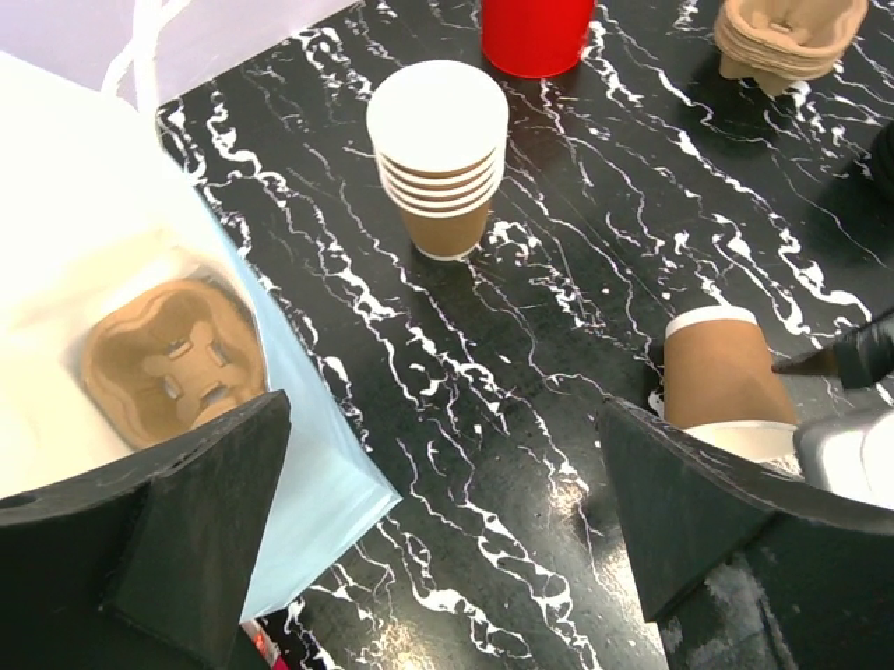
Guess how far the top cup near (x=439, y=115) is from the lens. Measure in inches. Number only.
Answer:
13.5
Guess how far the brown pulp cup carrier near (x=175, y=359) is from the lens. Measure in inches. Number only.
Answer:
15.8
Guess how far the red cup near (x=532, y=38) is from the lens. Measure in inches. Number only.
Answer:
19.3
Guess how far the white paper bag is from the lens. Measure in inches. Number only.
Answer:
11.7
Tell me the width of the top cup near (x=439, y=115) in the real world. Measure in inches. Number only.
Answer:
3.5
